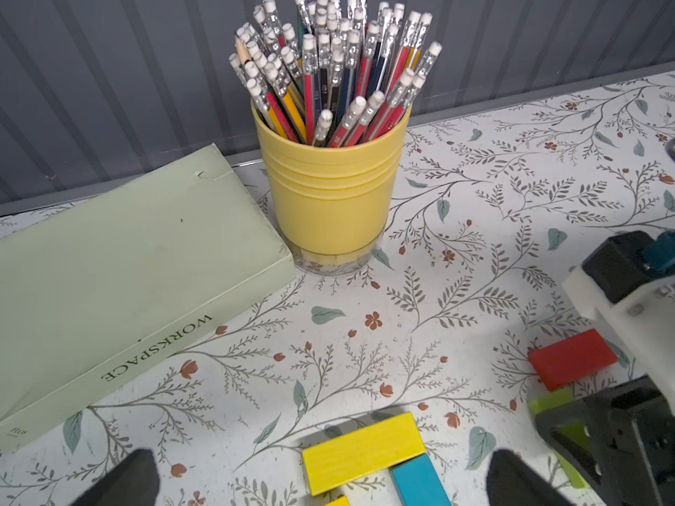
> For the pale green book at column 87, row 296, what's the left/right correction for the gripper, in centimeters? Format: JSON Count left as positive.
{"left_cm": 20.3}
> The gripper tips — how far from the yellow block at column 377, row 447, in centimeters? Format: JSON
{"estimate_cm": 18.8}
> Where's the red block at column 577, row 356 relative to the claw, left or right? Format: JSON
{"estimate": "right"}
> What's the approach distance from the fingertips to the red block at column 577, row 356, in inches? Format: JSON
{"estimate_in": 6.5}
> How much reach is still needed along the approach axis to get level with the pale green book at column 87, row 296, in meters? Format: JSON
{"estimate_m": 0.199}
